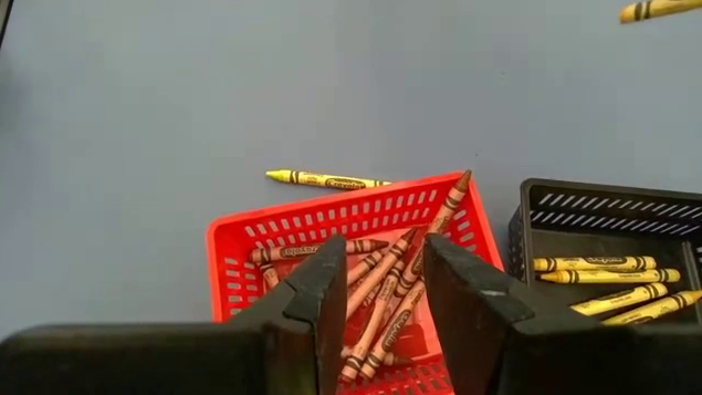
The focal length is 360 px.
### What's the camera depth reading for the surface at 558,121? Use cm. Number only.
28.8

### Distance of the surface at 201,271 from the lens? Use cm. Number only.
24.3

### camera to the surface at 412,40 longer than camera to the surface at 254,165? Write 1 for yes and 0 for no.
1

